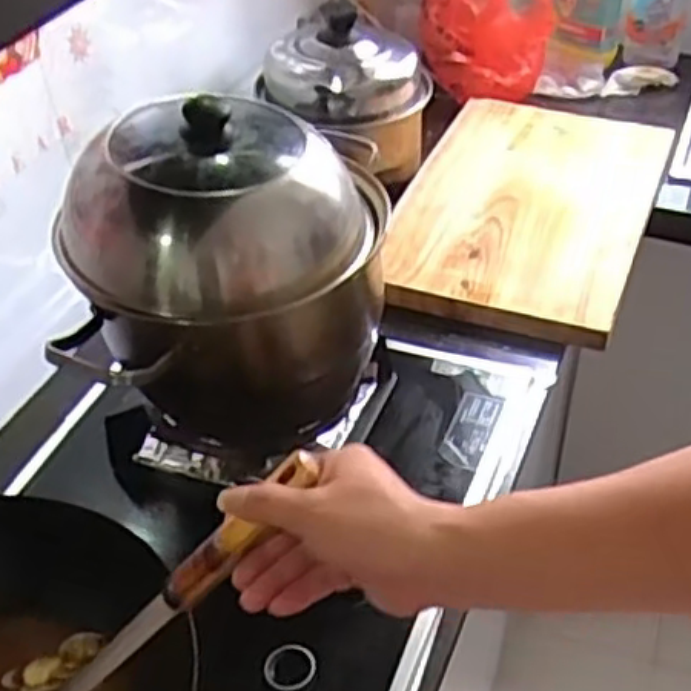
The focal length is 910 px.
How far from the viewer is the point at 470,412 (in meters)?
0.983

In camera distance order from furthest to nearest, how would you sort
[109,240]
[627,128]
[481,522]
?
[627,128] → [109,240] → [481,522]

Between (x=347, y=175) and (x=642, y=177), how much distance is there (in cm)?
70.4

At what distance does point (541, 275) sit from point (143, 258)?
61.9cm

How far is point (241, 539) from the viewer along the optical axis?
0.517 m

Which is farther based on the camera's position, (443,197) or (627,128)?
(627,128)

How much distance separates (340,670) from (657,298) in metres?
0.869

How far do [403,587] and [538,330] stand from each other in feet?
2.198

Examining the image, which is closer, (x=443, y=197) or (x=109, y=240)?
(x=109, y=240)

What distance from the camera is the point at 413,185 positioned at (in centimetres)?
127.6

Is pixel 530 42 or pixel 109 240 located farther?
pixel 530 42

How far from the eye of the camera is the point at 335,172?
81.8 cm

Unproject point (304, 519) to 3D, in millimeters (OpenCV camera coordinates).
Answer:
(-20, 92, 472)

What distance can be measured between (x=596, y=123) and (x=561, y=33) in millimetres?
212

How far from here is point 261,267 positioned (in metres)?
0.771

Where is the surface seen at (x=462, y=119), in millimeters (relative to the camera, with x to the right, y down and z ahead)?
(187, -344, 1438)

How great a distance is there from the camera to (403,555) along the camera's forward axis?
461 millimetres

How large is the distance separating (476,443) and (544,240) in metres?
0.408

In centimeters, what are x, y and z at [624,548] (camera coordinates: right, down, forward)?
(14.3, 10.3, 44.3)

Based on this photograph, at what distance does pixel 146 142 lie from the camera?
2.673ft

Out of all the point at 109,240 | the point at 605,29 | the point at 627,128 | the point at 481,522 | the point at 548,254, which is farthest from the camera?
the point at 605,29

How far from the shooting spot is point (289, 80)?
1219 millimetres

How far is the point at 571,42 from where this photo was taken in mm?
1584
